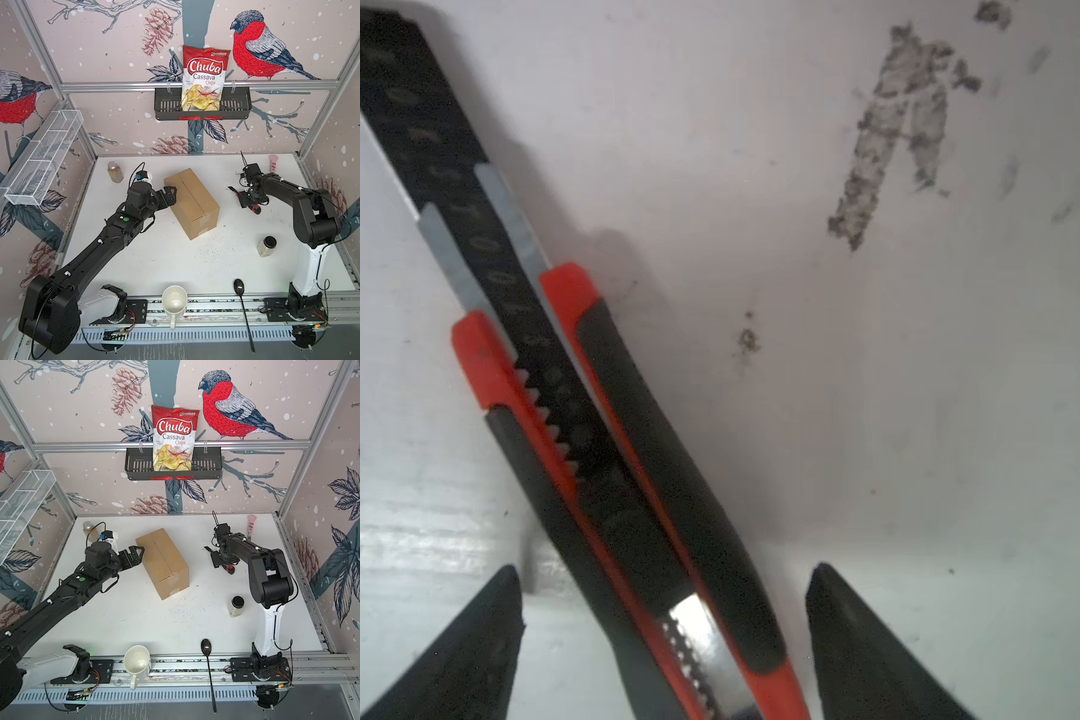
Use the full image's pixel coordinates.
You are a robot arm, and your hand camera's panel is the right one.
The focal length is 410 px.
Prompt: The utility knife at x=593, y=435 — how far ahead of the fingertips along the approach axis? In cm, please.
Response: 0.7 cm

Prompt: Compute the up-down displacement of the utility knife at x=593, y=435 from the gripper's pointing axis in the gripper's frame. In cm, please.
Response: up 3.5 cm

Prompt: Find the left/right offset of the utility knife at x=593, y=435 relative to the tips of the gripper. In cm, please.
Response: left 1.5 cm

